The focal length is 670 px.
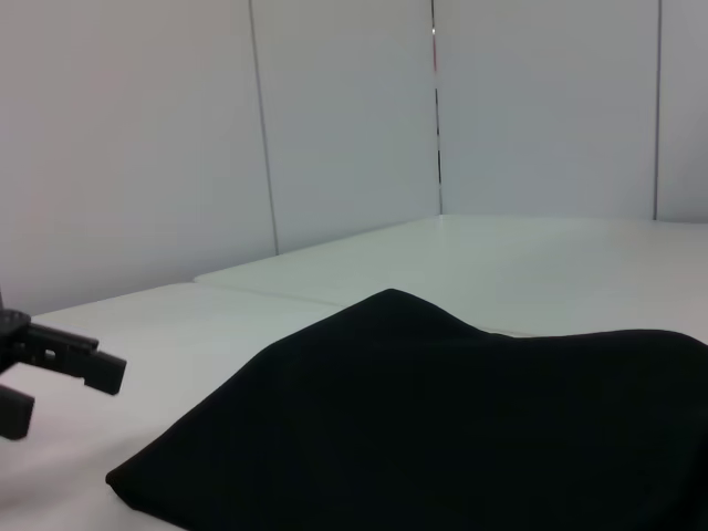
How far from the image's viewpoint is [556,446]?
13.65 inches

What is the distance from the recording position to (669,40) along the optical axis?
0.964 meters

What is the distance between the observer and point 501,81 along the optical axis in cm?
115.7

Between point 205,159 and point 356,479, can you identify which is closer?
point 356,479

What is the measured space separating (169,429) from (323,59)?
2.579 ft

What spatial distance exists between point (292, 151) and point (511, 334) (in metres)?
0.606

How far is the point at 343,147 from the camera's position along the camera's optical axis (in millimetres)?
1119

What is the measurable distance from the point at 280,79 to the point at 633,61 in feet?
1.727

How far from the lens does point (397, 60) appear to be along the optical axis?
117.1 cm

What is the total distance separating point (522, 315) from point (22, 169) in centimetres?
59.3

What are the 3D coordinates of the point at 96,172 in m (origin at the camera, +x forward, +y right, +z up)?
(0.852, -0.333, 0.120)

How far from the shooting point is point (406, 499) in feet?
1.025

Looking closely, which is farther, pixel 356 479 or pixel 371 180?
pixel 371 180

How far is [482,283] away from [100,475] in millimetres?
462

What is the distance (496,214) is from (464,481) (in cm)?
94.5

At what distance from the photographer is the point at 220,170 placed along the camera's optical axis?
97.4cm

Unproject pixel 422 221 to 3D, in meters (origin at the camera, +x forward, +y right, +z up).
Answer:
(1.241, 0.114, 0.084)

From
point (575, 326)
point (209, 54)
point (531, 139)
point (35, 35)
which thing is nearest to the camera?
point (575, 326)

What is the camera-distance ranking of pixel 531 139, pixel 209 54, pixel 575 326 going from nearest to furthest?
pixel 575 326 < pixel 209 54 < pixel 531 139

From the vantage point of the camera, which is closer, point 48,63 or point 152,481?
point 152,481

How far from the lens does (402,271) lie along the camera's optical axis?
32.48 inches

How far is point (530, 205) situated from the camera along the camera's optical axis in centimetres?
117.6

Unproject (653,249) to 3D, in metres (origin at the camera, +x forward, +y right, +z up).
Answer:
(0.838, 0.363, 0.022)
